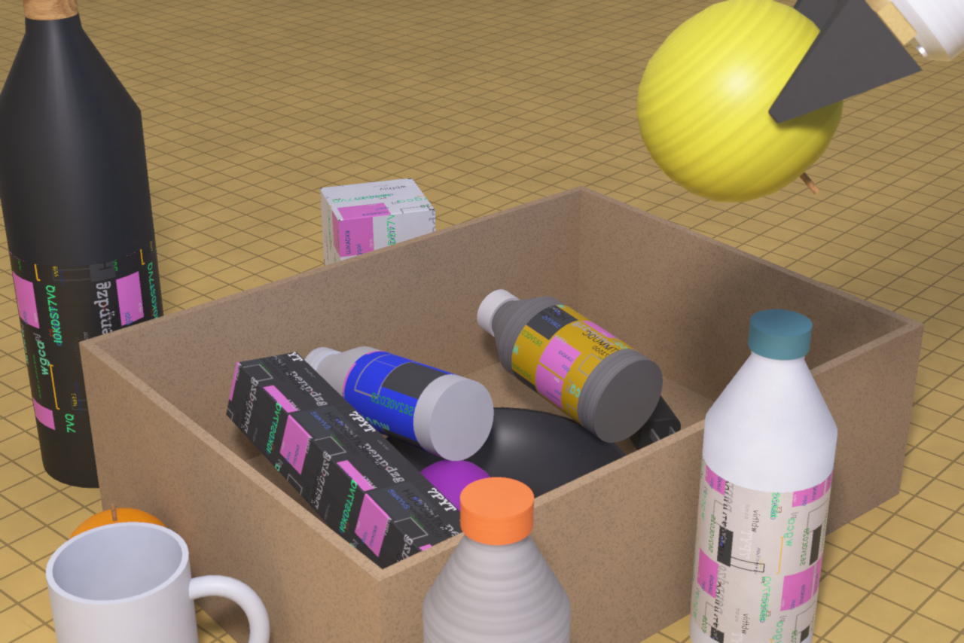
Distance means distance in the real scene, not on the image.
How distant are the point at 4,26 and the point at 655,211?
1047mm

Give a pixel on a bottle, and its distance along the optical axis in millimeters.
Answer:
[764, 494], 712 millimeters

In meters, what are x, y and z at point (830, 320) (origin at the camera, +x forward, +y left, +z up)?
(0.911, -0.220, 0.001)

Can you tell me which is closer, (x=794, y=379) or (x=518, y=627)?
(x=518, y=627)

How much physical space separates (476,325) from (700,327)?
160 millimetres

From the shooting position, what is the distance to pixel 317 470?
0.788 meters

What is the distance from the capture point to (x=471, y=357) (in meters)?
1.050

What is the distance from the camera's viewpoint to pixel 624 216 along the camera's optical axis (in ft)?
3.394

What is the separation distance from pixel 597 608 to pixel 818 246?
0.612 meters

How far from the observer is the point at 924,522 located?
2.910 ft

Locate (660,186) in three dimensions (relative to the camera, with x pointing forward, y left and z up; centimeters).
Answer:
(140.4, -17.3, 13.1)

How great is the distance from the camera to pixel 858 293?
1.184 meters

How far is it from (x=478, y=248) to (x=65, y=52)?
1.052 ft

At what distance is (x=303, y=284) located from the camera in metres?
0.928

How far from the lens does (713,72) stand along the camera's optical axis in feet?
1.585

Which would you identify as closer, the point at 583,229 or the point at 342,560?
the point at 342,560

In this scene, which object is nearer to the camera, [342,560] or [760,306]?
[342,560]

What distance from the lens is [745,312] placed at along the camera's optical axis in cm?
96.8
